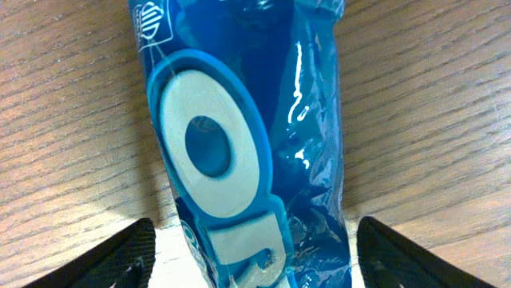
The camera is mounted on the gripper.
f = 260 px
Lining up with the blue Oreo packet — what's the left/right and up/down move for the gripper, in centimetres? Round it.
Answer: left: 0, up: 5
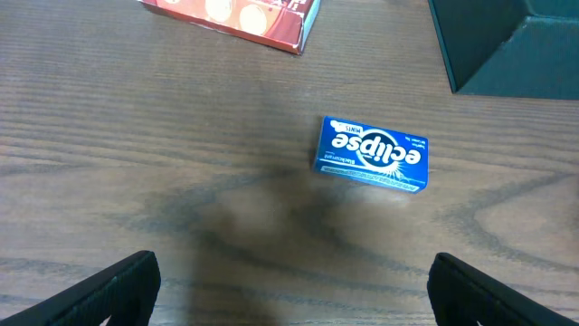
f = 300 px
Lining up with the red snack box at 244,16 — what's the left/right and up/down move for the gripper, in centimetres? Round it.
Answer: left: 4, up: 7
